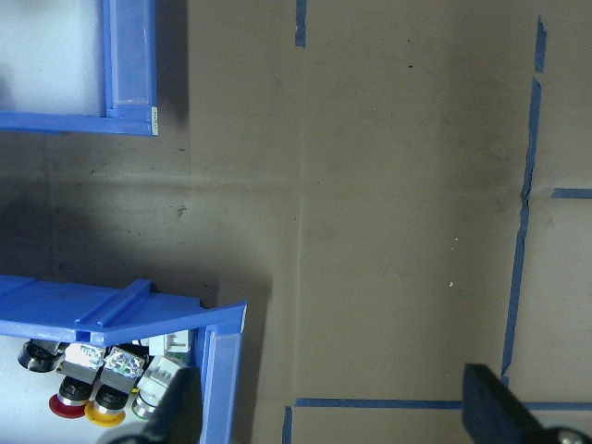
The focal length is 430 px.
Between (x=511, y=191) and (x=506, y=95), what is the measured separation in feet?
0.319

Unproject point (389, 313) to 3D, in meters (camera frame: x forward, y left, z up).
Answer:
(0.459, -0.097, -0.099)

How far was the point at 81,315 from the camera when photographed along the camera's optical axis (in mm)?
343

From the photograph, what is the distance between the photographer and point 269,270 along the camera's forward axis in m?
0.449

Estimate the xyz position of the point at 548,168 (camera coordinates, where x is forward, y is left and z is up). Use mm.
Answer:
(439, -255, 54)

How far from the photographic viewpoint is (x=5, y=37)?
399 mm

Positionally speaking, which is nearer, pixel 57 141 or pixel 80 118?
pixel 80 118

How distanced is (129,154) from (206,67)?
115 millimetres

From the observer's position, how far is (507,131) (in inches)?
17.02

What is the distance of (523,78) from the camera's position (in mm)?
425

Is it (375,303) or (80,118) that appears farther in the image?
(375,303)

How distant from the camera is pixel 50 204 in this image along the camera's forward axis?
434 mm

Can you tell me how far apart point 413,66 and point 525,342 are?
0.320 m

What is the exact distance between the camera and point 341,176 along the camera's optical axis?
436 millimetres

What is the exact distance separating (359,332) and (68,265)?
1.029 ft

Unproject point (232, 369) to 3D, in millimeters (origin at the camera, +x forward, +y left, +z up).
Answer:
(381, 60, -132)

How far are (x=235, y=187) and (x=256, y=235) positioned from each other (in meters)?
0.054

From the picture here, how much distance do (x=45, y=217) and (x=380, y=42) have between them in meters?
0.379

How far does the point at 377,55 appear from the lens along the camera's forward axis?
16.47 inches

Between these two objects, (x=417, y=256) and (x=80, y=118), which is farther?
(x=417, y=256)

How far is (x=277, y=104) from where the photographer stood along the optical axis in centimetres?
42.3
